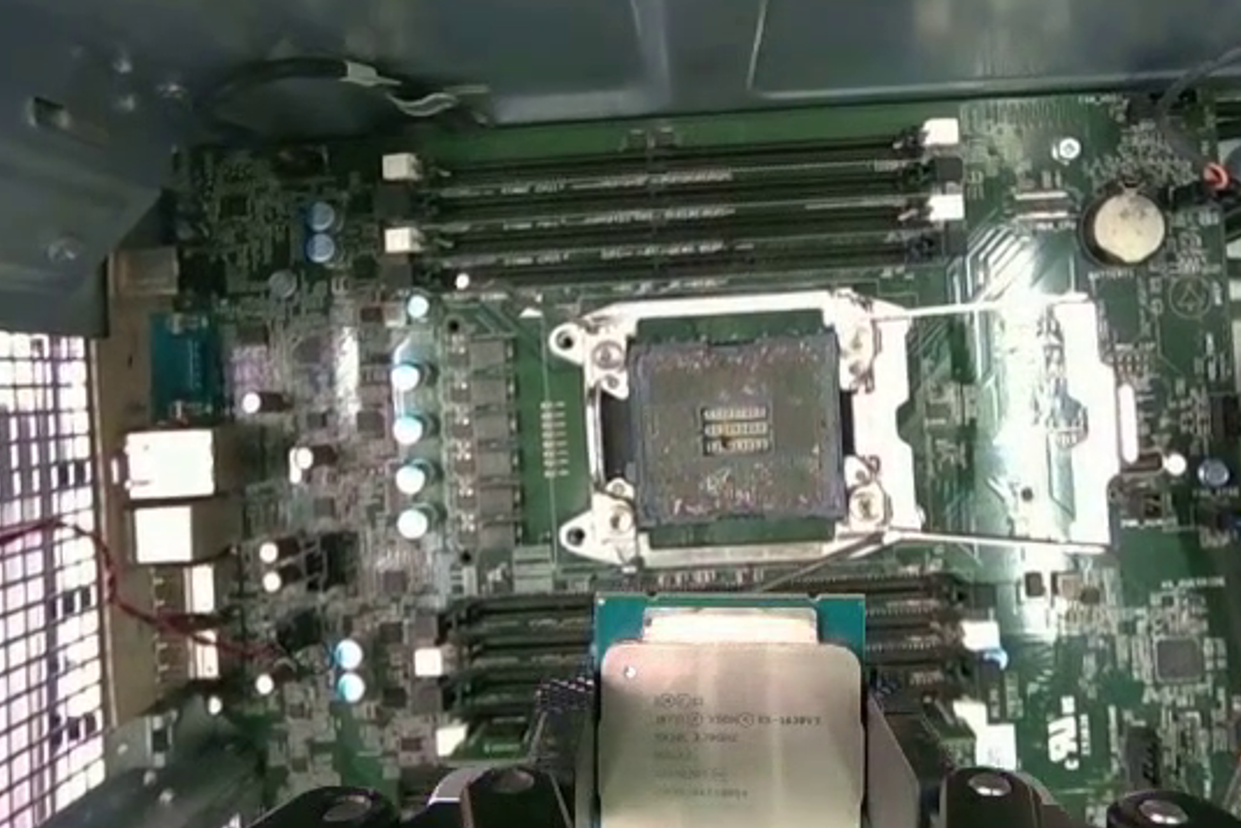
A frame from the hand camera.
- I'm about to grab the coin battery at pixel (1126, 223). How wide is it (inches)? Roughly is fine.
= 1
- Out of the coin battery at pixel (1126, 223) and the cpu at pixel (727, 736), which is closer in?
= cpu
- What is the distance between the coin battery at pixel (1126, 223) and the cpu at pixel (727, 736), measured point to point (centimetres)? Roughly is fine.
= 19
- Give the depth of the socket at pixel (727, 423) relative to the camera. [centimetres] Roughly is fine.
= 26
